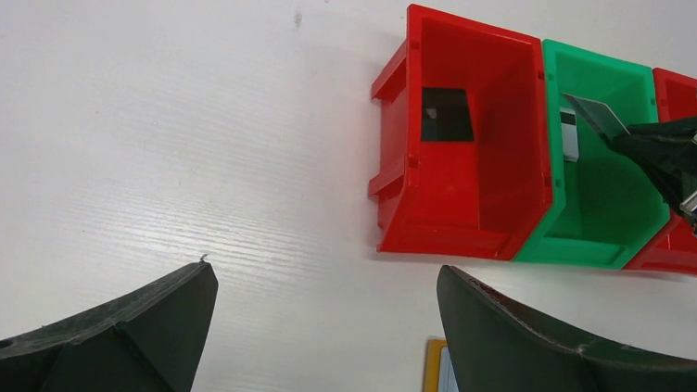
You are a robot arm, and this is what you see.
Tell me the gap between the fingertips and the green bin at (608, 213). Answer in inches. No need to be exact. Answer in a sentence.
The green bin at (608, 213) is 14 inches away.
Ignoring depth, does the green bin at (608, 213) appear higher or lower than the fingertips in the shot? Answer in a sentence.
The green bin at (608, 213) is higher in the shot.
